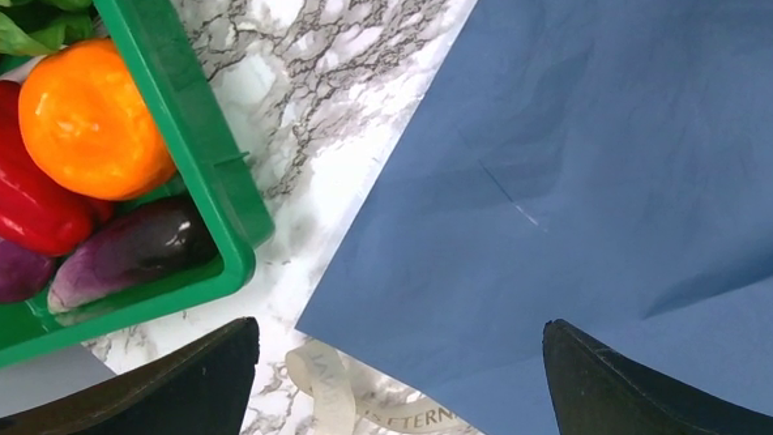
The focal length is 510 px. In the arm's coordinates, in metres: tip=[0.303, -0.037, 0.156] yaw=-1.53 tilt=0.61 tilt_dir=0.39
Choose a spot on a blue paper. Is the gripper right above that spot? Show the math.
Blue paper: at (613, 162)
Going straight down, the gripper lands at: (469, 224)
Offset right in the picture ≈ 0.071 m
Offset up in the picture ≈ 0.034 m
Picture right, in the arm's axes = (cos(yaw), sin(yaw)) = (cos(-1.53), sin(-1.53)) = (0.041, -0.999)
Picture up, in the arm's axes = (-sin(yaw), cos(yaw)) = (0.999, 0.041)
Move = offset right × picture right + offset up × picture up = 0.071 × (0.041, -0.999) + 0.034 × (0.999, 0.041) = (0.037, -0.070) m
Target = tip + move = (0.303, -0.037) + (0.037, -0.070) = (0.340, -0.107) m
Distance to move = √(0.037² + (-0.070)²) = 0.079 m
Lined up (within 0.02 m)? 0.079 ≥ 0.02, so no
